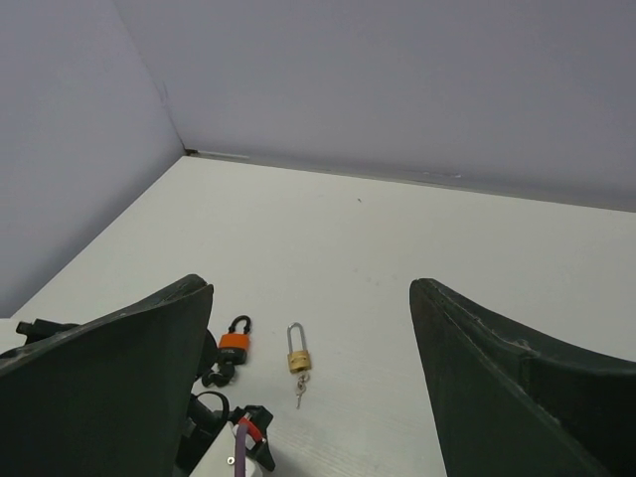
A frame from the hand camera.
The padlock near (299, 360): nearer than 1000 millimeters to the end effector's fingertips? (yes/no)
Yes.
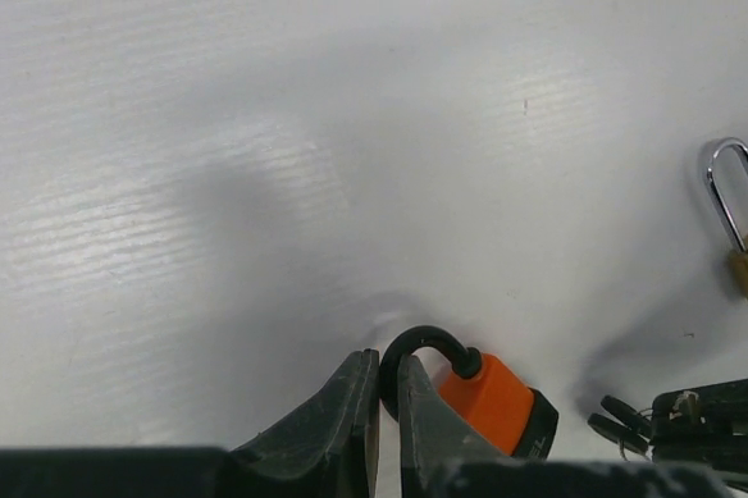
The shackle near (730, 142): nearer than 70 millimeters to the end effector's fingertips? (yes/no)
No.
